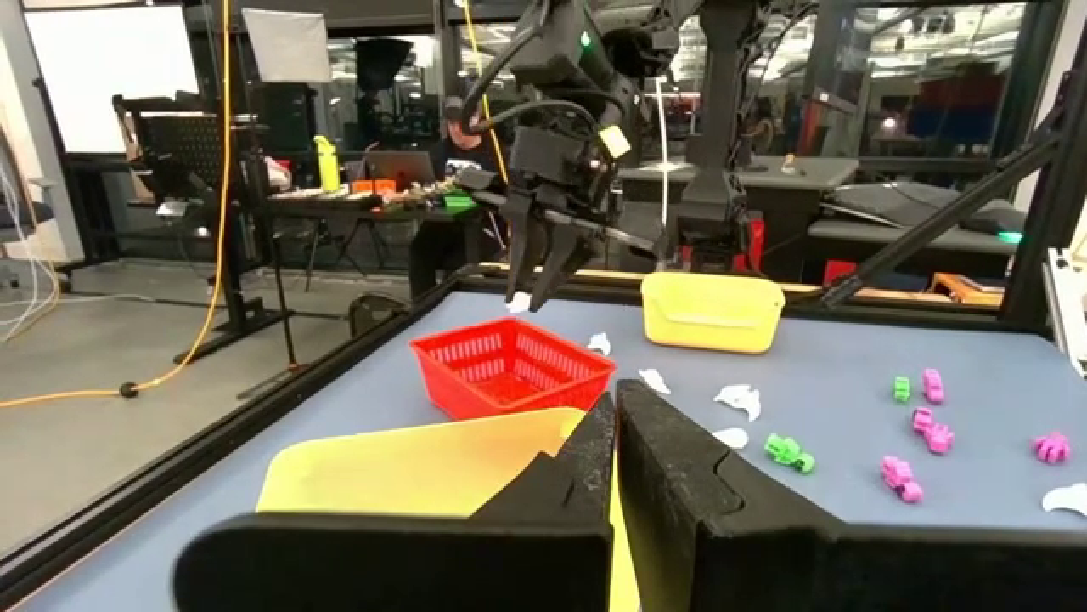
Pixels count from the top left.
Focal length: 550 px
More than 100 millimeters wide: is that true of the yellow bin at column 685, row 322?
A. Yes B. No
A
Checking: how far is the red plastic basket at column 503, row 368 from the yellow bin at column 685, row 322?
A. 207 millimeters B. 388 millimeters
A
